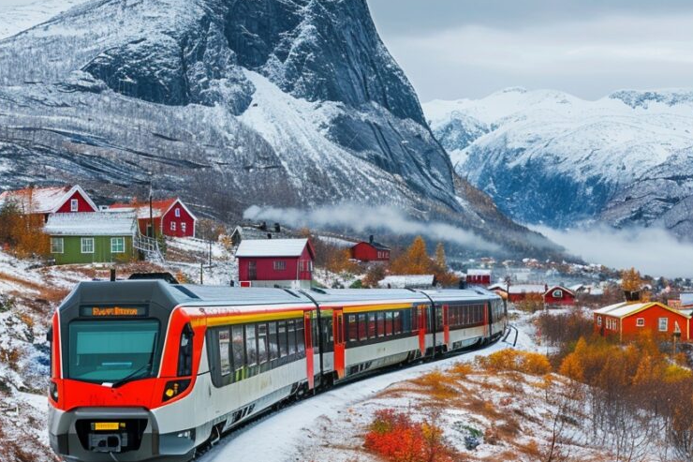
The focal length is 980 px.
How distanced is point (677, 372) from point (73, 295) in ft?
217

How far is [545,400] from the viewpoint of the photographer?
4942 centimetres

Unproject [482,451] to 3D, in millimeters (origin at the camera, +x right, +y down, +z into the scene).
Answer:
(4597, 7435, 32841)

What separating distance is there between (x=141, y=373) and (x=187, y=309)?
1.74 metres

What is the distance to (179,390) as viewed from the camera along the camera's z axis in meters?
20.1

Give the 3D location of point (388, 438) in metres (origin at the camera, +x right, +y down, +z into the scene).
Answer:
(1.14, 5.65, 26.72)

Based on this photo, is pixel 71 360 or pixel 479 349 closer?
pixel 71 360

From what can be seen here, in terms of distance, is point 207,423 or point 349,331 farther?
point 349,331

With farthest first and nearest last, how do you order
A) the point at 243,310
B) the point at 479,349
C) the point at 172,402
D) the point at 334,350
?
the point at 479,349
the point at 334,350
the point at 243,310
the point at 172,402

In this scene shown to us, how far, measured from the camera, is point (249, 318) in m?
25.6

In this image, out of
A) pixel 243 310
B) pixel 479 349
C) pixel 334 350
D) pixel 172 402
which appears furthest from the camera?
pixel 479 349

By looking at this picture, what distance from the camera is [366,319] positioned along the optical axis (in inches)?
1597

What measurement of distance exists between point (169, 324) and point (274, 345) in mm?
8637

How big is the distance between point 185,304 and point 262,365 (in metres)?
6.45

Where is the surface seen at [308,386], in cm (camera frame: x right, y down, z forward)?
(-128, 531, 3363)

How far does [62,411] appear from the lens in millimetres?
19468

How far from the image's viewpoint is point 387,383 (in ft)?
135

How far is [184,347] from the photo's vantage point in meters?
20.4

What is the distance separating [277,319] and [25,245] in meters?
54.3

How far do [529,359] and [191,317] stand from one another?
145 feet

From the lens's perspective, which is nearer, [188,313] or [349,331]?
[188,313]

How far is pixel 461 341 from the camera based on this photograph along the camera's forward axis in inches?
2309

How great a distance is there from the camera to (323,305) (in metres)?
34.9
